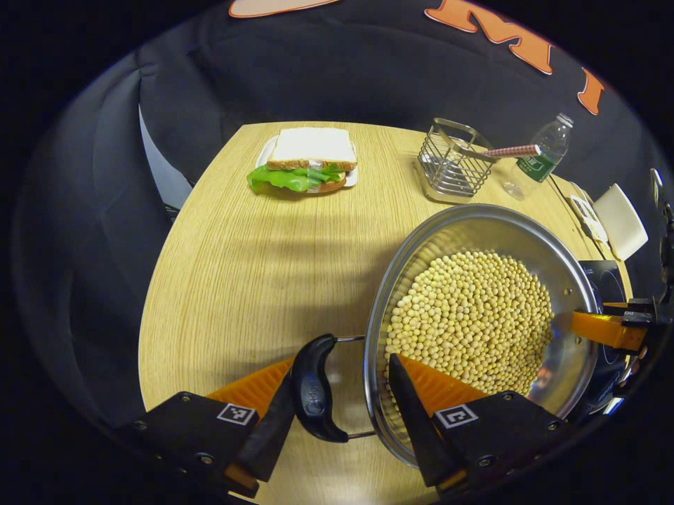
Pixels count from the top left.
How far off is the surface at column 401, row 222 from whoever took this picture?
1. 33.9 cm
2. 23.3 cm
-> 2.
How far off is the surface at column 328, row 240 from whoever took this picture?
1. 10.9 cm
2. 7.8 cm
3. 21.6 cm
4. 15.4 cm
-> 3.
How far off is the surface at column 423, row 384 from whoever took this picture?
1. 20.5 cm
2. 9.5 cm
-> 2.
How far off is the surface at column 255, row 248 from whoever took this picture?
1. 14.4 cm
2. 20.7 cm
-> 2.
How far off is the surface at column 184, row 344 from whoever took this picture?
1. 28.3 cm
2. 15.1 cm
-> 2.
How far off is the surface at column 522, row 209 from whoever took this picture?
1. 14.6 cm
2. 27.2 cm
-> 2.
